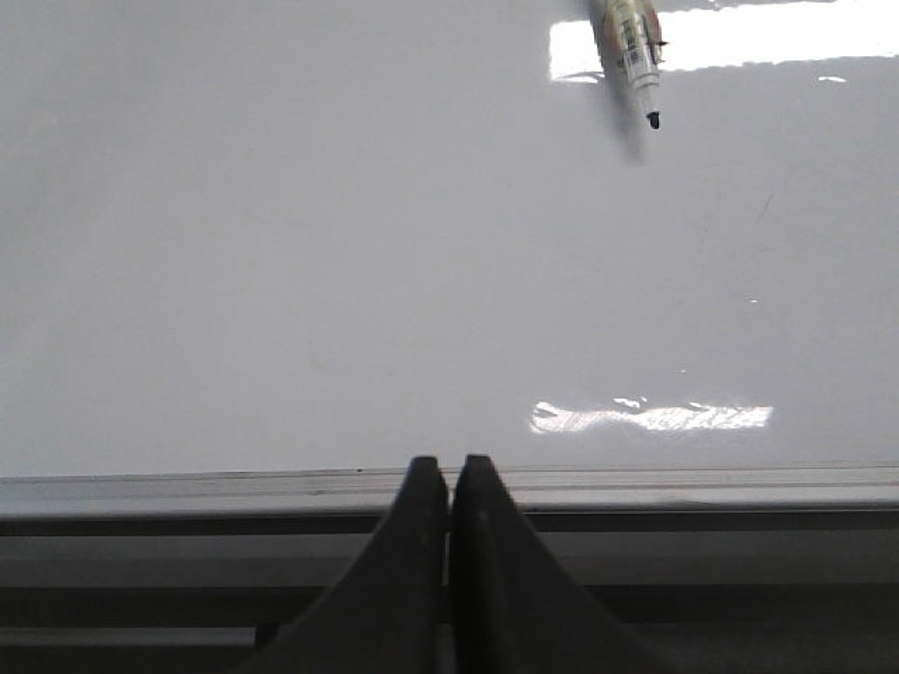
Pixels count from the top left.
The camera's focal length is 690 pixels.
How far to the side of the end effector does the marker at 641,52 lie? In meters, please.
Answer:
0.099 meters to the right.
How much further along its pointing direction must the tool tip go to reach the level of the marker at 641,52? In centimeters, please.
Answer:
27.1 centimeters.
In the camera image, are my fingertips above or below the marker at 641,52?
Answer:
Below.
